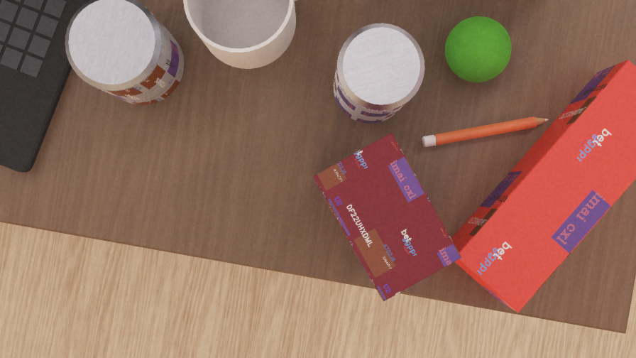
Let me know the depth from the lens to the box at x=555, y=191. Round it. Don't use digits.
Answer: sixty-two centimetres
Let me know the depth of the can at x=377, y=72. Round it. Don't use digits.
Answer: fifty-seven centimetres
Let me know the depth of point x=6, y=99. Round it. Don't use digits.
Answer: sixty-eight centimetres
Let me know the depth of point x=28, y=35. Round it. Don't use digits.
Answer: sixty-eight centimetres
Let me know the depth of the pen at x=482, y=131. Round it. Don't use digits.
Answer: sixty-eight centimetres
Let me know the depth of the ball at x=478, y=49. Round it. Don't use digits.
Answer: sixty-four centimetres
